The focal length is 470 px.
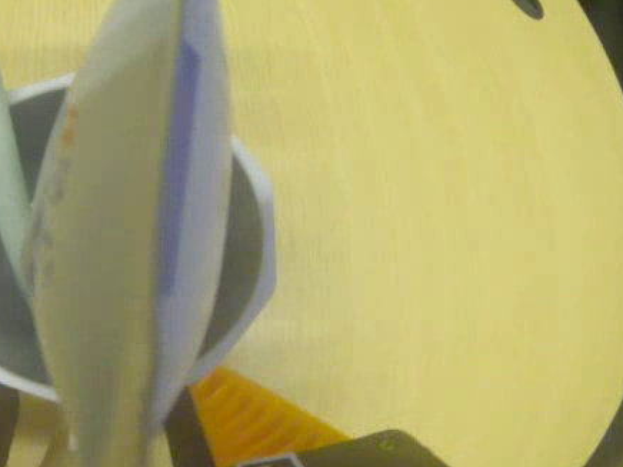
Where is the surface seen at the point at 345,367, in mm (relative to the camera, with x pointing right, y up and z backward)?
(22, -71, -213)

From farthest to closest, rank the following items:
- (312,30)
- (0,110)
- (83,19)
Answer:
(312,30), (83,19), (0,110)

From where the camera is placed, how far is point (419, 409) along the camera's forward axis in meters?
0.23

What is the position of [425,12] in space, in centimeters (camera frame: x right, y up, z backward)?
(9.3, 15.2, -27.2)

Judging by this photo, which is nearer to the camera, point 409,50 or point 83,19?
point 83,19

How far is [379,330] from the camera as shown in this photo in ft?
0.73

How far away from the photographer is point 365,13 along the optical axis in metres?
0.25

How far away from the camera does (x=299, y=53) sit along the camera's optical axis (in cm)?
22.1

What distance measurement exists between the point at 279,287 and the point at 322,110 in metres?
0.10

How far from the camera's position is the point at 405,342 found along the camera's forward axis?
0.753 feet

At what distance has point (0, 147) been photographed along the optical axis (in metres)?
0.08

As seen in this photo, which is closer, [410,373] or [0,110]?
[0,110]

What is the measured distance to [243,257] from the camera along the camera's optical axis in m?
0.10

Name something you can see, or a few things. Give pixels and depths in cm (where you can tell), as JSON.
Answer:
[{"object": "wooden desktop", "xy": [420, 206], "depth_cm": 24.1}, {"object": "toothpaste tube", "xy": [120, 206]}]

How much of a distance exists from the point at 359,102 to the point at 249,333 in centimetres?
13.8

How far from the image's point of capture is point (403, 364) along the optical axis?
0.23 m

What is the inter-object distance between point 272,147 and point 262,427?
0.14 metres

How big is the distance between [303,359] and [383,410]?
0.207 feet
